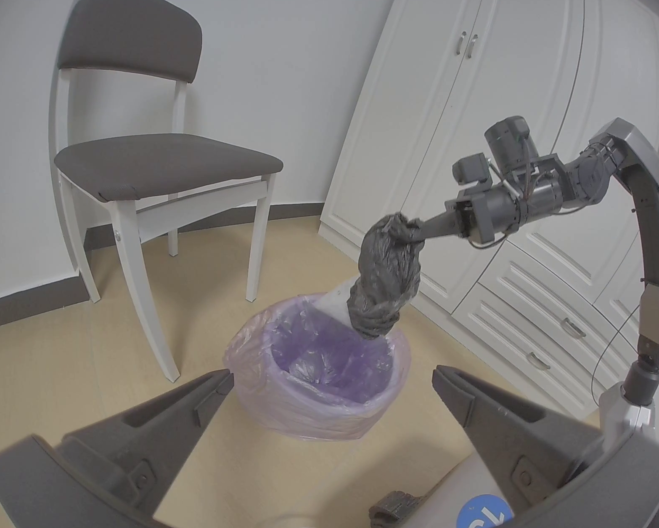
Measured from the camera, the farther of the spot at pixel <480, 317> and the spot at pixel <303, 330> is the spot at pixel <480, 317>.
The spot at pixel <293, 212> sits 127.3 cm from the camera.
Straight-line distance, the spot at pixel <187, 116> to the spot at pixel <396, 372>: 98.0 cm.
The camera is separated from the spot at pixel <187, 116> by 60.1 cm.
